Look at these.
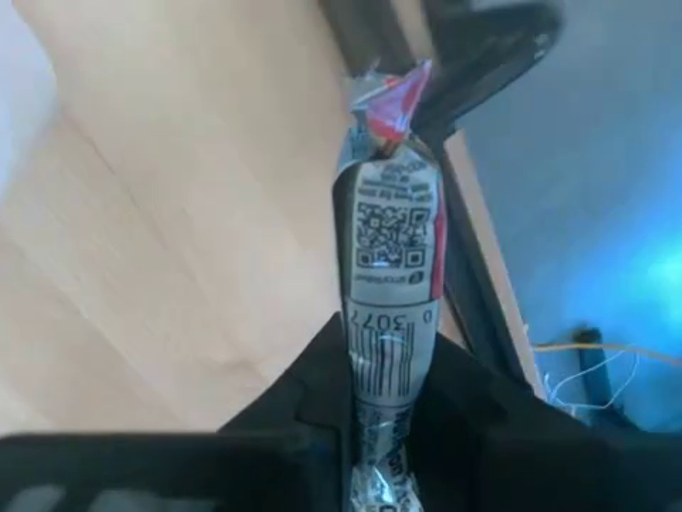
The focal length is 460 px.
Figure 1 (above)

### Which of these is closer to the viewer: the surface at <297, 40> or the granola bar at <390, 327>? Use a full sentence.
Between the granola bar at <390, 327> and the surface at <297, 40>, the nearer to the camera turns out to be the granola bar at <390, 327>.

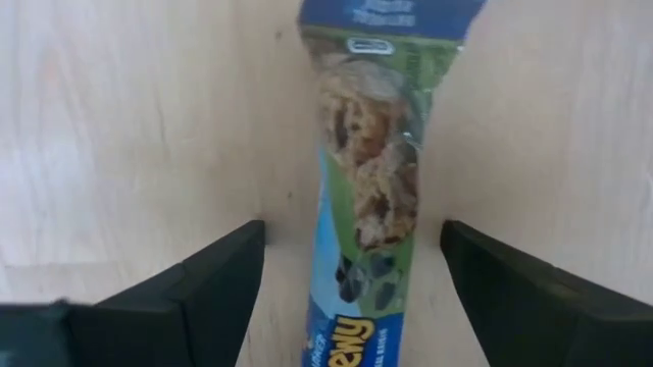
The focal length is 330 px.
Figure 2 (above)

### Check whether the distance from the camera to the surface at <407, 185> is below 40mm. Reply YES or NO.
NO

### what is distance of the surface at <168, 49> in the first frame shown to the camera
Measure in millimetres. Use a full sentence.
The camera sees the surface at <168, 49> in the first frame shown at a depth of 164mm.

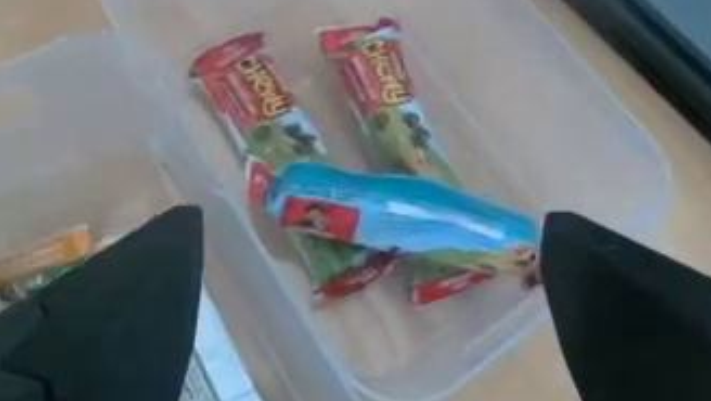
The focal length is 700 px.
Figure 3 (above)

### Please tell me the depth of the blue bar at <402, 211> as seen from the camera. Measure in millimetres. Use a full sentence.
The z-distance from the camera to the blue bar at <402, 211> is 280mm.

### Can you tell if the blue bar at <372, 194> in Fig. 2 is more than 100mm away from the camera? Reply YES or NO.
NO

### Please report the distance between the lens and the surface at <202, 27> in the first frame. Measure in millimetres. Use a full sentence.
Seen from the camera, the surface at <202, 27> in the first frame lies at a depth of 165mm.

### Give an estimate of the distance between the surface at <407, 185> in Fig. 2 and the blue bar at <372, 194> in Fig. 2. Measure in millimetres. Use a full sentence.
From the surface at <407, 185> in Fig. 2 to the blue bar at <372, 194> in Fig. 2 it is 9mm.

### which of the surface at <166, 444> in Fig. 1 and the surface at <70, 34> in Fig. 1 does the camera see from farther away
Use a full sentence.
Ranking the surface at <166, 444> in Fig. 1 and the surface at <70, 34> in Fig. 1 by depth, the farther comes out as the surface at <70, 34> in Fig. 1.

